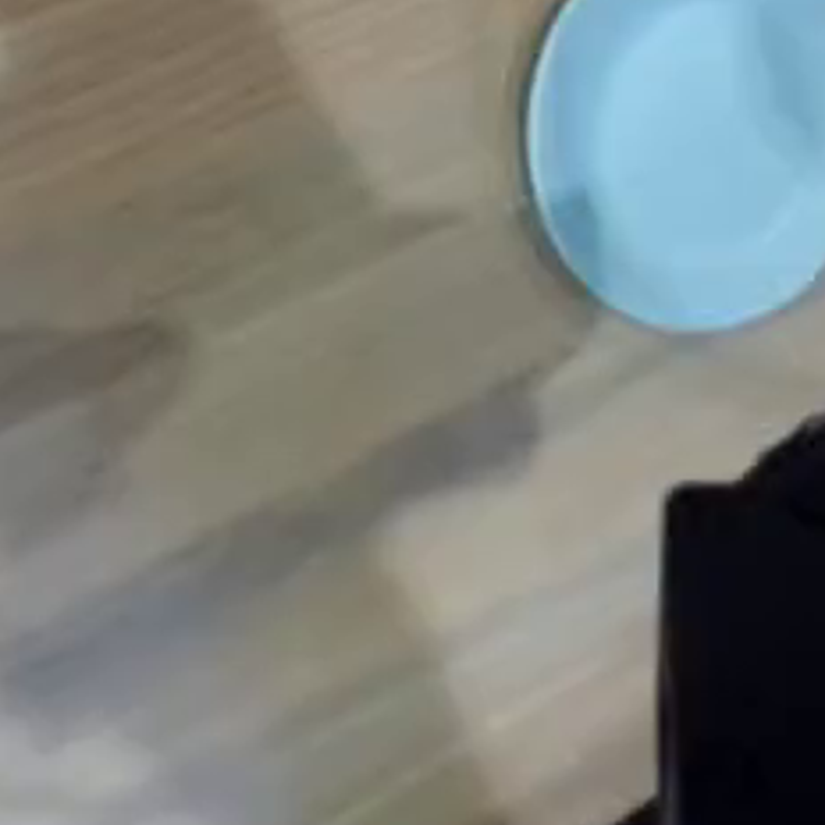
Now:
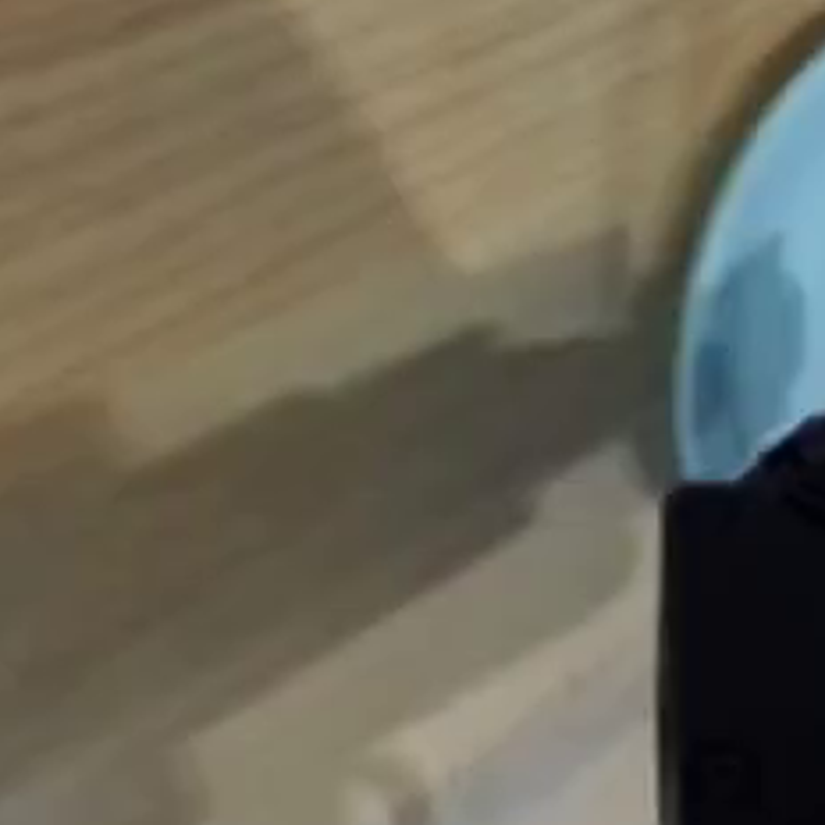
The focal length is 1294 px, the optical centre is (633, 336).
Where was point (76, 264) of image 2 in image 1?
[146, 80]
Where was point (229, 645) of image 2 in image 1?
[254, 305]
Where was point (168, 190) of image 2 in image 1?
[190, 43]
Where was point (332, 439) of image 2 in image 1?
[302, 189]
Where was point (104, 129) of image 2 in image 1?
[154, 12]
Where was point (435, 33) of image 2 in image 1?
out of view
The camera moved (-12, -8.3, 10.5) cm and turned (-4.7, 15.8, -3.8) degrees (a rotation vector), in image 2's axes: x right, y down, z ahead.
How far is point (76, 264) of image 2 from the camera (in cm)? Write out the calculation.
Same point in image 1: (146, 80)
Lens distortion: small
Corrected for the turn = (146, 80) rotated by (4.7, -15.8, 3.8) degrees = (-313, -136)
Parallax in y = -136 − 264 = -400 px
Pixels from centre = -136 − 336 = -472 px
Depth = (focal length × move down − pixels from centre × move ahead) / parallax = (1294 × (-8.3) − (-472) × 10.5) / (-400) = (-10740.2 − (-4956)) / (-400) = -5784.2 / (-400) = 14.5 cm
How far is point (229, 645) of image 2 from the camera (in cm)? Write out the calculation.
Same point in image 1: (254, 305)
Lens distortion: small
Corrected for the turn = (254, 305) rotated by (4.7, -15.8, 3.8) degrees = (-176, 145)
Parallax in y = 145 − 645 = -500 px
Pixels from centre = 145 − 336 = -191 px
Depth = (focal length × move down − pixels from centre × move ahead) / parallax = (1294 × (-8.3) − (-191) × 10.5) / (-500) = (-10740.2 − (-2005.5)) / (-500) = -8734.7 / (-500) = 17.5 cm
